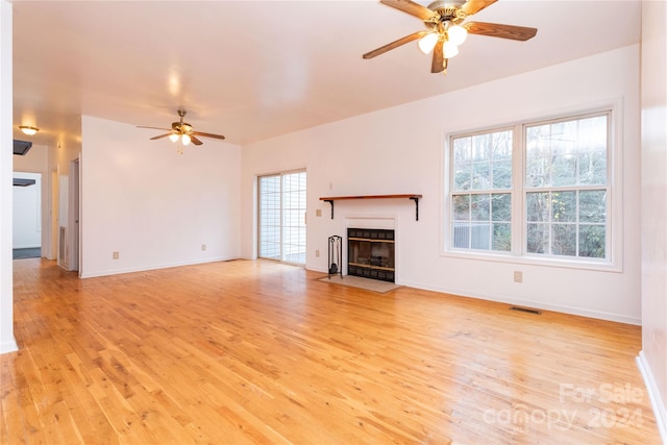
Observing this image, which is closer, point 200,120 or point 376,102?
point 376,102

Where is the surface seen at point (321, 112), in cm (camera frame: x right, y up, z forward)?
(-19, 175, 505)

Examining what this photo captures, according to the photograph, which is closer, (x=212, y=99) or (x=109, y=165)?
(x=212, y=99)

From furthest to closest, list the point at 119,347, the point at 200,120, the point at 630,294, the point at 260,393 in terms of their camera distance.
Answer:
1. the point at 200,120
2. the point at 630,294
3. the point at 119,347
4. the point at 260,393

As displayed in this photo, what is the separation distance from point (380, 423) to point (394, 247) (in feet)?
10.9

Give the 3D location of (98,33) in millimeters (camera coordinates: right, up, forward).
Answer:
(-2083, 1672, 2820)

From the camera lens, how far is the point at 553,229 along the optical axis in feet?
11.8

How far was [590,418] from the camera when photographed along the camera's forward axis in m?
1.70

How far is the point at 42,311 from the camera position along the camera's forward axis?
3535 mm

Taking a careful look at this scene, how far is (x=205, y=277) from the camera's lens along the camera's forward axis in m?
5.38

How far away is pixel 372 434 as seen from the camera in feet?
5.20

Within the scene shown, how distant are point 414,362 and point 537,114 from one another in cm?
307

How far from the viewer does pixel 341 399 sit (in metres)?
1.88

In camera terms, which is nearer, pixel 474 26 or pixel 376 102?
pixel 474 26

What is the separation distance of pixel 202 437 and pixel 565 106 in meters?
4.28

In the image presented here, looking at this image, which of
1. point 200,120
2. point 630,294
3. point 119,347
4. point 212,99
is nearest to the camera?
point 119,347

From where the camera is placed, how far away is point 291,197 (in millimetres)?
6715

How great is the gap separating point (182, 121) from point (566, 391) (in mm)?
5921

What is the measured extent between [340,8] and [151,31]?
1.68 metres

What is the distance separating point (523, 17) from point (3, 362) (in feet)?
15.9

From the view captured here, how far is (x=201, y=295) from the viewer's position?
4250mm

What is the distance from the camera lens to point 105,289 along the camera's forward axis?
4.56 meters

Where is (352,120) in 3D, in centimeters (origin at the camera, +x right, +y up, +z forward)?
(32, 171, 532)
